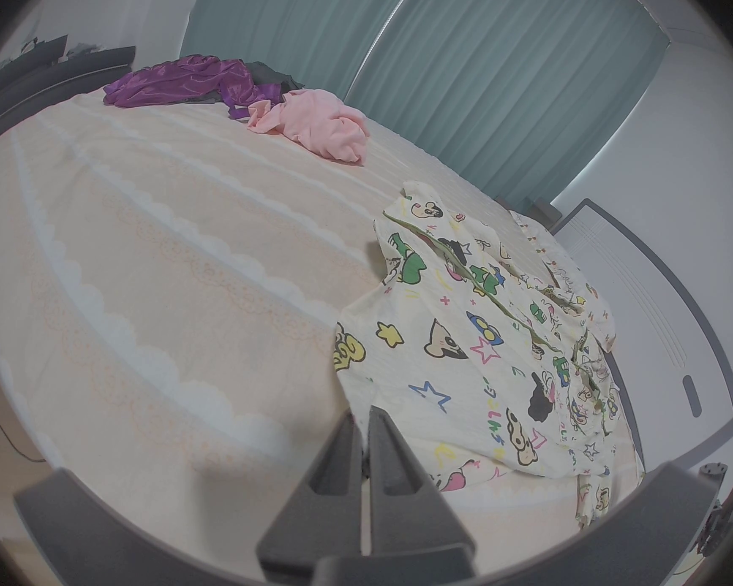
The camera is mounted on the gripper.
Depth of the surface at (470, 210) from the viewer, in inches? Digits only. 22.0
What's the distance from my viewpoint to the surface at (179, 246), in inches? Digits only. 4.3
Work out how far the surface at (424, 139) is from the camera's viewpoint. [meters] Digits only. 1.257
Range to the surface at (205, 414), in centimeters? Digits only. 7.2
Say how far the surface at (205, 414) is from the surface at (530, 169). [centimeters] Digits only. 194.4
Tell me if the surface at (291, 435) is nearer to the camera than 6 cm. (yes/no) no
